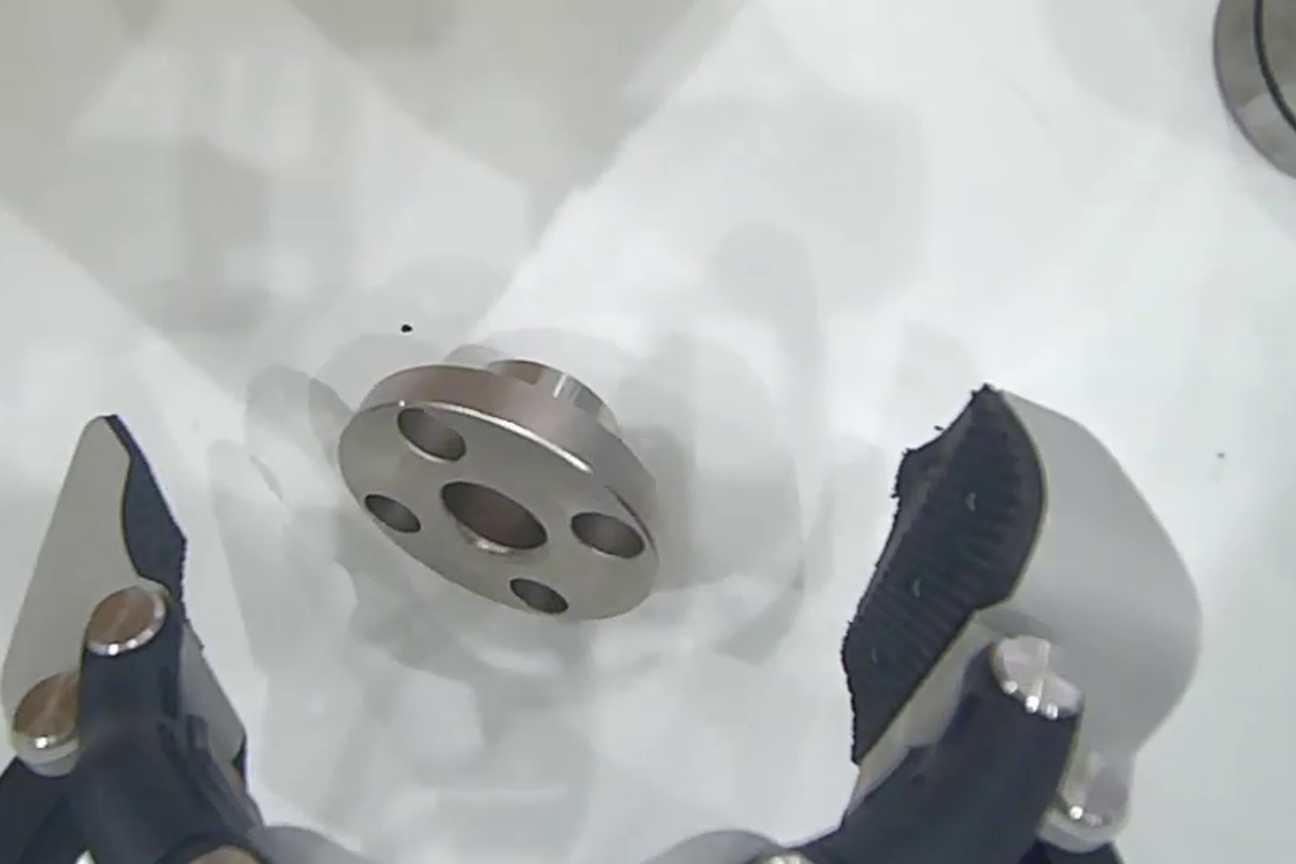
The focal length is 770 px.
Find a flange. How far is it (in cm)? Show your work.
Location: (500, 513)
Opposite edges: (366, 395), (657, 561)
Apparent size = √((657 − 366)² + (561 − 395)²) = 335 px
Real size ≈ 5.4 cm
Distance = focal length × real size ÷ apparent size = 770 × 5.4 ÷ 335 = 12.4 cm
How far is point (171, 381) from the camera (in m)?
0.158
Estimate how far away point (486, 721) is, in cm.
15.7
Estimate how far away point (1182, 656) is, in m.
0.073
